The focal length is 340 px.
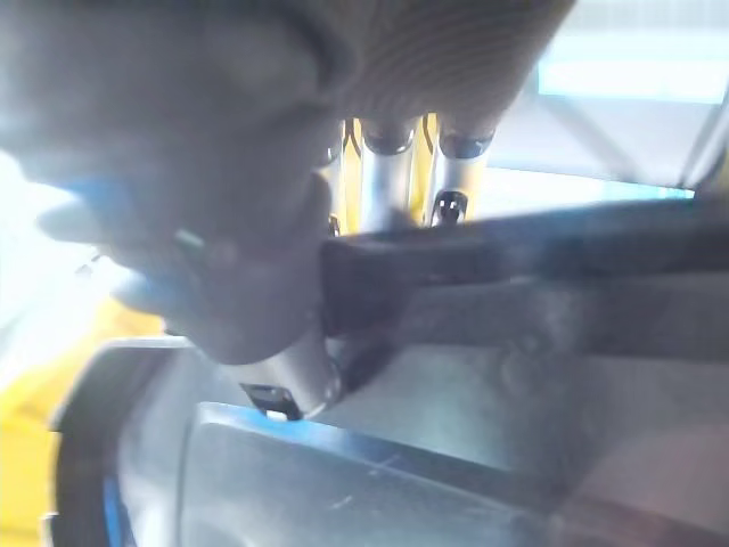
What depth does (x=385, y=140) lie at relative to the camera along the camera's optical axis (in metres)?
0.13

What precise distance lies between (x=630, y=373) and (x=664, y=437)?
0.02 meters

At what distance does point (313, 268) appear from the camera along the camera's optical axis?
86 millimetres

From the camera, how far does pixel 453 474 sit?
0.11 metres

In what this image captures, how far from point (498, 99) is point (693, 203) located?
87 mm

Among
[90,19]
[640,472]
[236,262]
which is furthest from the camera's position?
[640,472]

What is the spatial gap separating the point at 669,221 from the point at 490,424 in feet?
0.30

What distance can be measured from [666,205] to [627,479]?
9.1 cm

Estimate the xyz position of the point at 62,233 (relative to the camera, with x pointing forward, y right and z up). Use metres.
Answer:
(0.064, -0.054, 0.010)

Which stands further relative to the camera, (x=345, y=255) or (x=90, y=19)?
(x=345, y=255)

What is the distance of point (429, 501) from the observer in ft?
0.37

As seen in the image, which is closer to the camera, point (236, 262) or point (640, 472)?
point (236, 262)

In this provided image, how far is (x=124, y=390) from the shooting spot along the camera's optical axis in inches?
8.19

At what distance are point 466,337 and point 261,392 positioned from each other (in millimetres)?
80

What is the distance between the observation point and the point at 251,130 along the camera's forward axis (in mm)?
58

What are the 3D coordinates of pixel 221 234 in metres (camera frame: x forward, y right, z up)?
(0.068, -0.027, 0.010)

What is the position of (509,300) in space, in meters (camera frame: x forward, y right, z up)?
(0.139, 0.063, -0.006)

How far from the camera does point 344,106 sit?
0.07 meters

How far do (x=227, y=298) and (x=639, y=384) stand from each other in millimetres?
130

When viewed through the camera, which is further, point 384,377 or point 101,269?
point 384,377

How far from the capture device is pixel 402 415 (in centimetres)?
12.8

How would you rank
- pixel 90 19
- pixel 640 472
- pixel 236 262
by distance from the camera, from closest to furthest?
pixel 90 19
pixel 236 262
pixel 640 472

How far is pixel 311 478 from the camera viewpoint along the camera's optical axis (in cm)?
12.9
